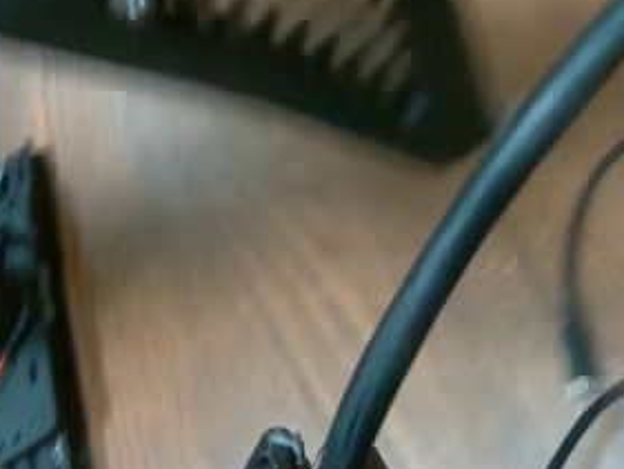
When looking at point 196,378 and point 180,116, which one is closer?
point 196,378

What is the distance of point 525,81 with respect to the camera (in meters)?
0.386

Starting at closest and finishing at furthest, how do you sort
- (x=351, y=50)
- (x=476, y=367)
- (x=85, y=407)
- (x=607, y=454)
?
(x=351, y=50), (x=607, y=454), (x=476, y=367), (x=85, y=407)

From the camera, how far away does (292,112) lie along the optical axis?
11.9 cm

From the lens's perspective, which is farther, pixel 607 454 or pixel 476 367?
pixel 476 367

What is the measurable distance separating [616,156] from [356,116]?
264mm

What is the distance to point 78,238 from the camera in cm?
54.6

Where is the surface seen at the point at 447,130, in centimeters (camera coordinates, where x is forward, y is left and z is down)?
(12.4, -2.4, -1.8)

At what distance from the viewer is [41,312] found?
1.666 ft

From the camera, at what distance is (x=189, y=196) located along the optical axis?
49.7 centimetres

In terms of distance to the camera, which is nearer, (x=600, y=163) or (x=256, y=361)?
(x=600, y=163)

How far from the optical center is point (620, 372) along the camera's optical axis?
1.021 ft

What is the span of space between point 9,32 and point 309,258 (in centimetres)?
33.2

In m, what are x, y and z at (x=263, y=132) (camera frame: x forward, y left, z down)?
(0.481, 0.032, -0.069)

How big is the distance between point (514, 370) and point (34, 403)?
31.3 centimetres

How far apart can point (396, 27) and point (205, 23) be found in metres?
0.030

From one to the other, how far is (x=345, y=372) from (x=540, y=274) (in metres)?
0.114

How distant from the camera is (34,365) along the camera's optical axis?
1.621ft

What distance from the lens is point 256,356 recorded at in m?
0.420

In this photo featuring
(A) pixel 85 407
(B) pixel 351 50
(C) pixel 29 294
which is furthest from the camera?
(C) pixel 29 294

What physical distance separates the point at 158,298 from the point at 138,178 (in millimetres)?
103

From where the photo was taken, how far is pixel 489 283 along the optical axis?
35.8 cm

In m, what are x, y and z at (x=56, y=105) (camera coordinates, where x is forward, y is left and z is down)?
(0.629, 0.222, -0.113)
